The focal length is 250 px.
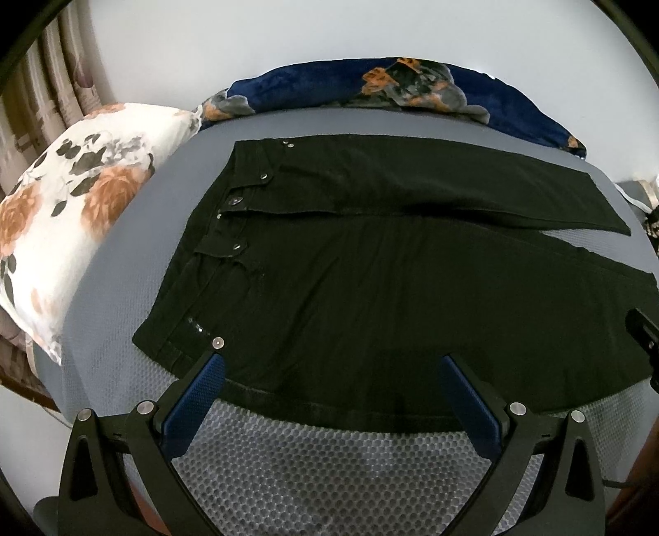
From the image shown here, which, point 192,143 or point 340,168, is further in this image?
point 192,143

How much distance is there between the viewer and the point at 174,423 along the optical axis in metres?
0.062

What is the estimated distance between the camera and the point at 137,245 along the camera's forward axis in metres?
0.328

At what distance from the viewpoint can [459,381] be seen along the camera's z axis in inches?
3.44

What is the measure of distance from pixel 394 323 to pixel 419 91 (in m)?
0.524

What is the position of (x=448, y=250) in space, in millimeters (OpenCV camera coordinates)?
(128, -29, 252)

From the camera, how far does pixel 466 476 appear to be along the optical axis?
131mm

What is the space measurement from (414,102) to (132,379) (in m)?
0.704

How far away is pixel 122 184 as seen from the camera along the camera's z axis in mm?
363

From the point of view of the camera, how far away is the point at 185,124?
472 mm

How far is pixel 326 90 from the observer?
0.459 metres

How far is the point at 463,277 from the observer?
0.232 metres

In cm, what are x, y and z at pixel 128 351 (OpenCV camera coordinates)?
(-24.7, 9.0, 22.8)

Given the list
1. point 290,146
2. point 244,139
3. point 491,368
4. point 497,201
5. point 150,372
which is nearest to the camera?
point 491,368

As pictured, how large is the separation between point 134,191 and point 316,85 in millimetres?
466

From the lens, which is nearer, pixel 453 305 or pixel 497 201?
pixel 453 305

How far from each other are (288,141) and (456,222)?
0.994 ft
